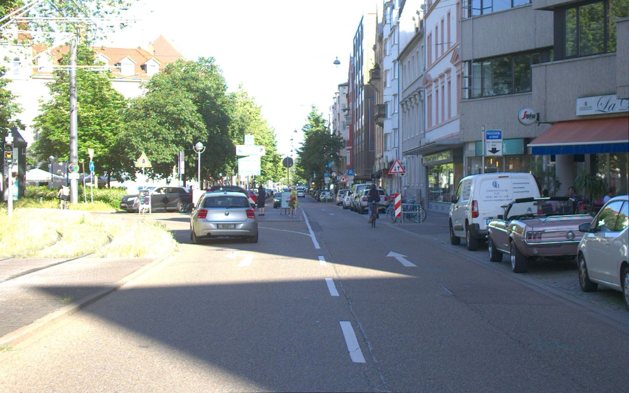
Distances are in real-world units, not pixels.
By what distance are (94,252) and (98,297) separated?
33.6ft

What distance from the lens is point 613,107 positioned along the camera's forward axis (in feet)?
116

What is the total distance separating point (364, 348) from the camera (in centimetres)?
1070

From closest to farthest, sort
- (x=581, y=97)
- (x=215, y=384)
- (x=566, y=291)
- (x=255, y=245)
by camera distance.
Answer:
(x=215, y=384) → (x=566, y=291) → (x=255, y=245) → (x=581, y=97)

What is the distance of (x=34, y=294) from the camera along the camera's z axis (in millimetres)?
14953

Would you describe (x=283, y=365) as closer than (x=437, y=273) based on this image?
Yes

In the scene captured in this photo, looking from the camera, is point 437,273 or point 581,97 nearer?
point 437,273

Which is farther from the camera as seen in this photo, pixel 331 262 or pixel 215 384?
pixel 331 262

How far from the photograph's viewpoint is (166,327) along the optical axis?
39.8 feet

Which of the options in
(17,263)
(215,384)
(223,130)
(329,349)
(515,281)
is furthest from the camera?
(223,130)

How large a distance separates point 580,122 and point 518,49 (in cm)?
1514

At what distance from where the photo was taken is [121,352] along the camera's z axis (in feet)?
33.5

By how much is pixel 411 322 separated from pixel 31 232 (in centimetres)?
1806

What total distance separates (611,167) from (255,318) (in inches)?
1077

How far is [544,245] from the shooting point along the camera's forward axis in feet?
63.4

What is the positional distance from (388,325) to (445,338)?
111 cm

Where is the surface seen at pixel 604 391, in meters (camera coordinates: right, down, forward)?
(2.29, 1.55, 8.79)

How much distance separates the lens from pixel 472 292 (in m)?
16.6

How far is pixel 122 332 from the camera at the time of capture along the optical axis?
11.5 m

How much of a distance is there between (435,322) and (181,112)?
60810 mm

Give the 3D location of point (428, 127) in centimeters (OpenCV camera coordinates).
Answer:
(811, -451, 7864)

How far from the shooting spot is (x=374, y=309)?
14100 mm

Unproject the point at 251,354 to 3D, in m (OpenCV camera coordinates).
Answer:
(-0.56, 1.47, 10.22)
